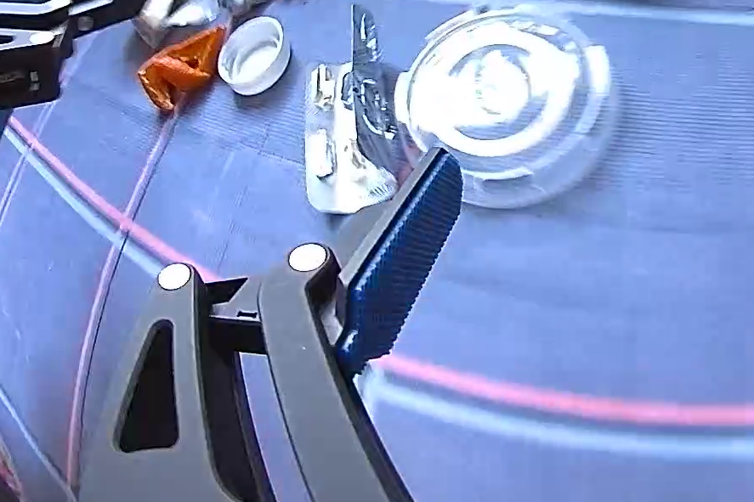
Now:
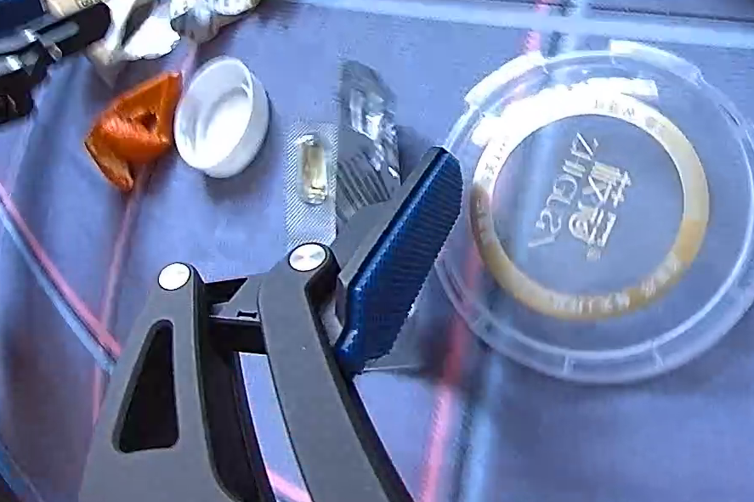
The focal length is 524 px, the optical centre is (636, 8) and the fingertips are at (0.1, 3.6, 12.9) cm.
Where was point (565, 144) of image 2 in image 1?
[484, 61]
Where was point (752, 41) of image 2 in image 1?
[608, 10]
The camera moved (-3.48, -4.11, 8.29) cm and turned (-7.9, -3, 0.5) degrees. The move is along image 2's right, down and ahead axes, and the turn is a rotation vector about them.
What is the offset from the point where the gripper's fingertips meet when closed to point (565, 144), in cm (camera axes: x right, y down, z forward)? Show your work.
In image 1: (484, 61)
Lens distortion: small
With the camera's turn undone = (484, 61) rotated by (7.9, 3, -0.5) degrees = (514, -10)
Shift in y = -10 − 144 = -154 px
Pixels from centre = -10 − 8 = -18 px
Depth = (focal length × move down − pixels from centre × move ahead) / shift = (524 × (-4.11) − (-18) × 8.29) / (-154) = (-2153.64 − (-149.22)) / (-154) = -2004.42 / (-154) = 13.0 cm
Right of the camera = (x − centre x) × depth / focal length = (565 − 636) × 13.0 / 524 = -1.8 cm
Down from the camera = (y − centre y) × depth / focal length = (144 − 8) × 13.0 / 524 = 3.4 cm
From the fingertips = (right, down, depth) − fingertips = (-1.8, 3.4, 13.0) − (0.1, 3.6, 12.9) = (-1.9, -0.2, 0.1) cm
Between the fingers? yes
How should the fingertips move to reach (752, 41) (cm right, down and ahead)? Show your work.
In image 1: (608, 10)
Lens distortion: small
With the camera's turn undone = (608, 10) rotated by (7.9, 3, -0.5) degrees = (635, -63)
Shift in x = 635 − 752 = -117 px
Pixels from centre = 635 − 636 = -1 px
Depth = (focal length × move right − pixels from centre × move ahead) / shift = (524 × (-3.48) − (-1) × 8.29) / (-117) = (-1823.52 − (-8.29)) / (-117) = -1815.23 / (-117) = 15.5 cm
Right of the camera = (x − centre x) × depth / focal length = (752 − 636) × 15.5 / 524 = 3.4 cm
Down from the camera = (y − centre y) × depth / focal length = (41 − 8) × 15.5 / 524 = 1.0 cm
From the fingertips = (right, down, depth) − fingertips = (3.4, 1.0, 15.5) − (0.1, 3.6, 12.9) = (3.3, -2.6, 2.6) cm
Between the fingers? no
